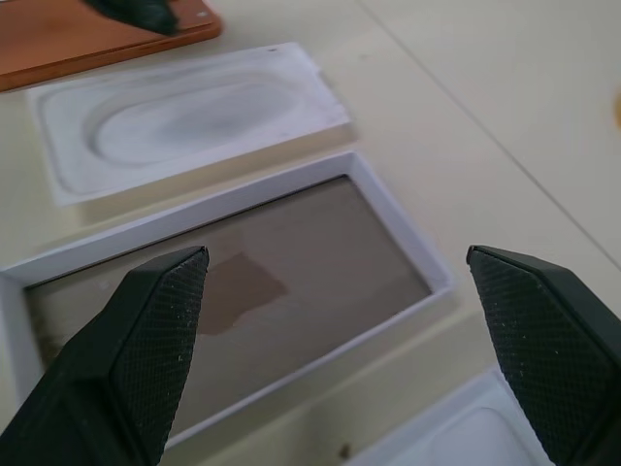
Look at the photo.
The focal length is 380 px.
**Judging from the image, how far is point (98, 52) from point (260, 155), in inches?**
5.3

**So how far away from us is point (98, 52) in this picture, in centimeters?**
25.4

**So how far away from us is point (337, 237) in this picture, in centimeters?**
20.9

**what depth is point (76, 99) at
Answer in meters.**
0.243

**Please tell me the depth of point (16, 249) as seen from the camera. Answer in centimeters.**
18.3

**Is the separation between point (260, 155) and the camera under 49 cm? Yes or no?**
Yes

